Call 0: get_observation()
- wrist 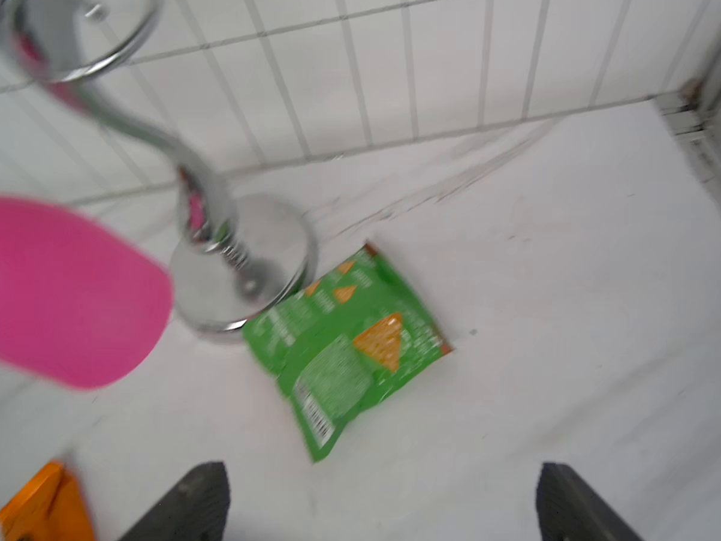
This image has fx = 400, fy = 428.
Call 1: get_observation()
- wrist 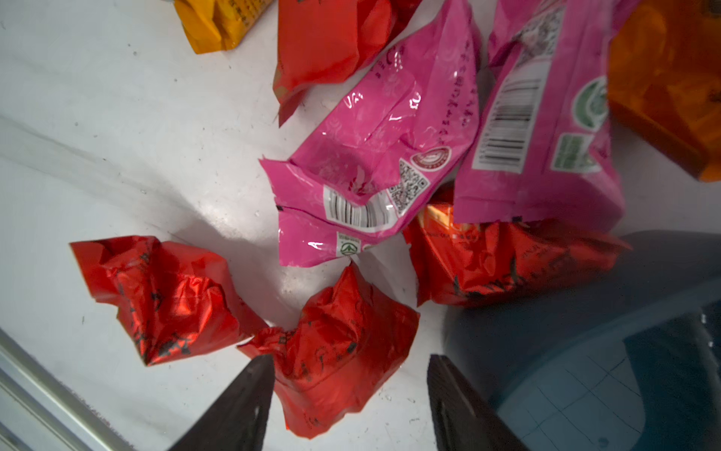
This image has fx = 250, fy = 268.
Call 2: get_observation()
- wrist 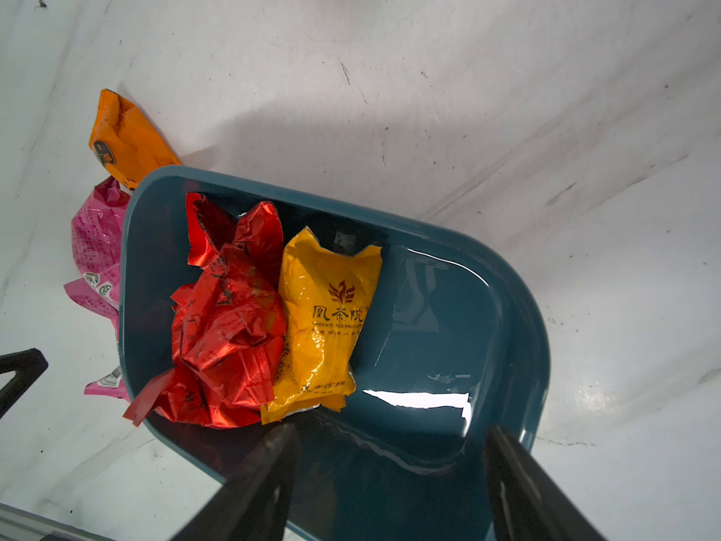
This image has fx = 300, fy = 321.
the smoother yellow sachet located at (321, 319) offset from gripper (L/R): 1.5 inches left
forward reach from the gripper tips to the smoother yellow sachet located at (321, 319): 2.6 inches
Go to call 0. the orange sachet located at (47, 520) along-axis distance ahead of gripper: 4.9 inches
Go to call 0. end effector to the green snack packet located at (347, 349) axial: 7.1 inches
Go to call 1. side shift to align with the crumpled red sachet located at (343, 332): 0.2 inches left
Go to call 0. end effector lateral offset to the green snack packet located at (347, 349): 1.3 inches left
